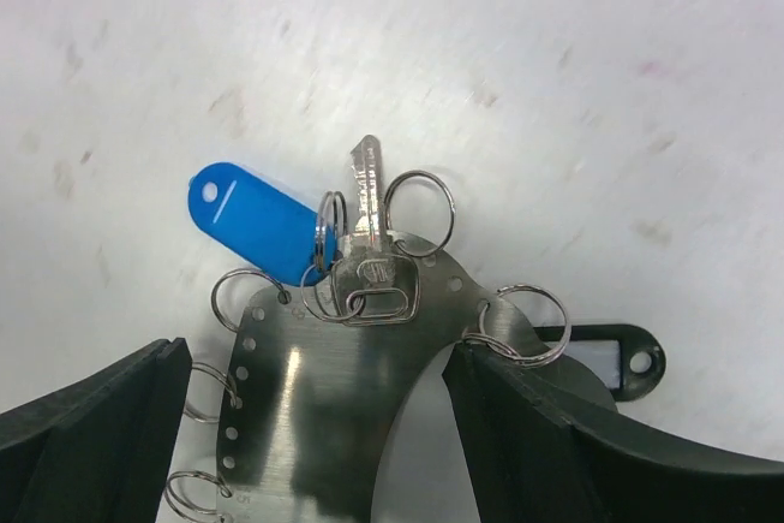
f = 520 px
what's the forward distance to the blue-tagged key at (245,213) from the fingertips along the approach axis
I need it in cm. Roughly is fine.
3
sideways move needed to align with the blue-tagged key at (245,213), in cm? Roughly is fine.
2 to the left
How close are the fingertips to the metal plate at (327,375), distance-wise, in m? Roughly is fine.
0.01
